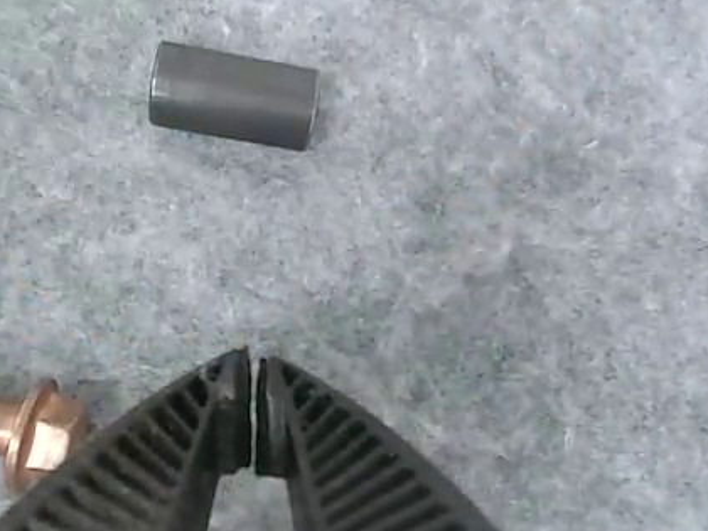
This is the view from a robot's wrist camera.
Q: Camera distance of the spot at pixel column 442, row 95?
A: 17.4 cm
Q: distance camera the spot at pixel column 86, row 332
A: 14.5 cm
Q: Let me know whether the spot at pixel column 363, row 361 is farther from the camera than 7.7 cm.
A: yes
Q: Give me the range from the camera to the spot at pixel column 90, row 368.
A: 14.4 cm
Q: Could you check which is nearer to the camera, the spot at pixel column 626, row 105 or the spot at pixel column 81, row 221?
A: the spot at pixel column 81, row 221
